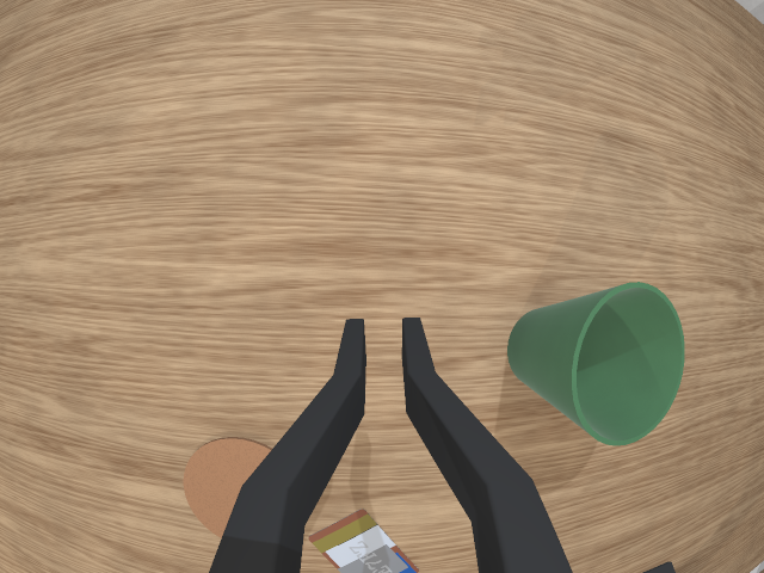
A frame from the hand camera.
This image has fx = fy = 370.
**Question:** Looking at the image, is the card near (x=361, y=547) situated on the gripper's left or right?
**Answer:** Left

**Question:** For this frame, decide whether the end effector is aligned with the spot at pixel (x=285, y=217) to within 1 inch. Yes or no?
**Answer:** No

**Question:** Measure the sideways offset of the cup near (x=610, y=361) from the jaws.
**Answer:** Right: 16.2 centimetres

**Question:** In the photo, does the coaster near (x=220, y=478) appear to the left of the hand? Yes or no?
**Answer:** Yes

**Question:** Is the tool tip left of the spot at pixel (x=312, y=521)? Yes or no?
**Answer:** No

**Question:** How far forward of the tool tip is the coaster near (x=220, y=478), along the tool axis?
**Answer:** 2.3 centimetres

